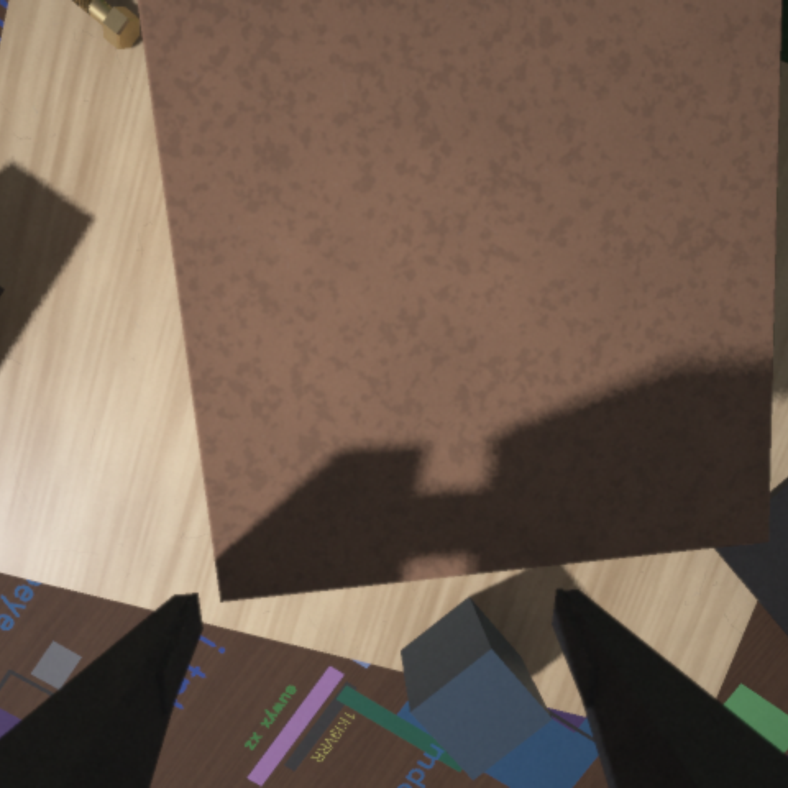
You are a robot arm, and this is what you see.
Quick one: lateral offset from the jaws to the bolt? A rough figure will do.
About 4 inches left.
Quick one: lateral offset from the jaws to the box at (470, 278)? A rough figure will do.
About 1 inch right.
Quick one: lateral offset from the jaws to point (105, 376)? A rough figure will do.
About 5 inches left.
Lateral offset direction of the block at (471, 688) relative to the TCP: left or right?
Pretty sure it's right.
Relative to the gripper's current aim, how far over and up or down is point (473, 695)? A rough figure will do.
I'd say 2 inches right and 3 inches down.
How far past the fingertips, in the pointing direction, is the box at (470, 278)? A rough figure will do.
1 inch ahead.
